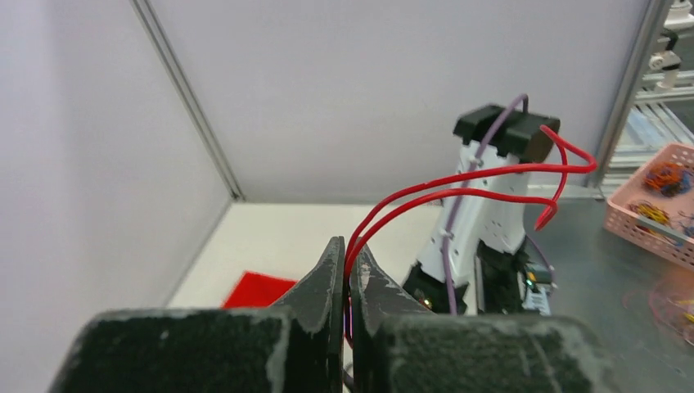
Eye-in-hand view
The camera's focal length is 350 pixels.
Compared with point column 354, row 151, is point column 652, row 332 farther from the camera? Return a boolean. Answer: false
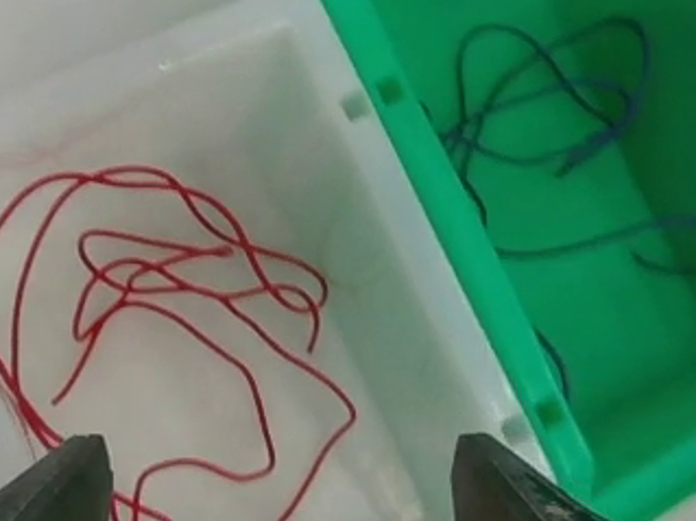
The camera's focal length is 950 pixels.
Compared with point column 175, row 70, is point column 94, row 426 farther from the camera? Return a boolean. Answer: true
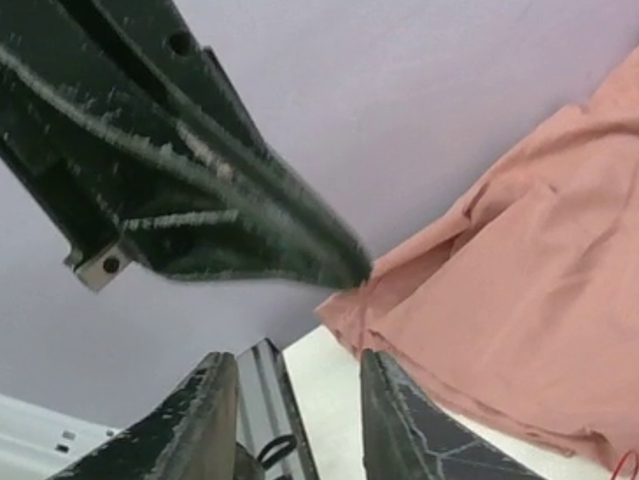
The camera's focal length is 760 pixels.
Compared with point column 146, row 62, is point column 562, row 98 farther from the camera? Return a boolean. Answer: true
